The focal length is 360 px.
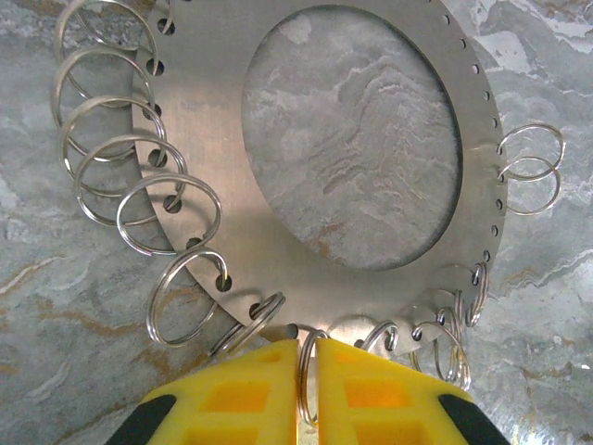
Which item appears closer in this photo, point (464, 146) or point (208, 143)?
point (208, 143)

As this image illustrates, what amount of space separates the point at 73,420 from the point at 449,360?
4.38 inches

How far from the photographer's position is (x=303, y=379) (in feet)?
0.301

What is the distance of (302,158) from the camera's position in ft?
0.353

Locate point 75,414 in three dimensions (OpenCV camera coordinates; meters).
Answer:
(-0.047, 0.040, 0.075)

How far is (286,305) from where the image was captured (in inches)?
3.94

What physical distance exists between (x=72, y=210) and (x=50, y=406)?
4.1 cm

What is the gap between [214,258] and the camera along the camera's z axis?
9.2 cm

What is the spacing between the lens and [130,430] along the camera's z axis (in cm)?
5.5

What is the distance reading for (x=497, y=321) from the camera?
139 mm

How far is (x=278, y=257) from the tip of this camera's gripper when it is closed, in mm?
28

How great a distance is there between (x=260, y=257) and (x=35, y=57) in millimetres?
69

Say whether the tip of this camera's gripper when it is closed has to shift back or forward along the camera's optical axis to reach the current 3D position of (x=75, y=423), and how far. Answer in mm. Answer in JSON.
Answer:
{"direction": "back", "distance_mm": 18}

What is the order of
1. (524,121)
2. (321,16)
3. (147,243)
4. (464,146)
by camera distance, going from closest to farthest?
(147,243) → (321,16) → (464,146) → (524,121)

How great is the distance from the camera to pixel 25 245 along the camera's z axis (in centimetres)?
7.5

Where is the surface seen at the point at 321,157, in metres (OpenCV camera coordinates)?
(0.006, -0.020, 0.111)

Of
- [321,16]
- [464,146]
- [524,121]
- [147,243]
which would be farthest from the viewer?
[524,121]

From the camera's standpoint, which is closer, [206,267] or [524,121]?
[206,267]

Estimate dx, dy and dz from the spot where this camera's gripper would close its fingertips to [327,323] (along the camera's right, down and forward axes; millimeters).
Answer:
(6, -6, 12)

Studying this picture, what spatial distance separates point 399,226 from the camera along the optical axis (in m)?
0.122

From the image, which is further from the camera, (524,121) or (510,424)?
(524,121)

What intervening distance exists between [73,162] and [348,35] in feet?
0.303

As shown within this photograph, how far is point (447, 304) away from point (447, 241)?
22 mm

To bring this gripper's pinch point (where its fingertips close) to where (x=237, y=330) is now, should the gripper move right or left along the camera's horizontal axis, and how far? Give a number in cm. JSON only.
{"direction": "left", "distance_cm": 1.8}

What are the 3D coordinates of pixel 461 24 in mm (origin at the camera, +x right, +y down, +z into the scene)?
(67, -83, 150)

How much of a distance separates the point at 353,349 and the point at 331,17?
103 mm

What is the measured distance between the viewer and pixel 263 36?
0.347 ft
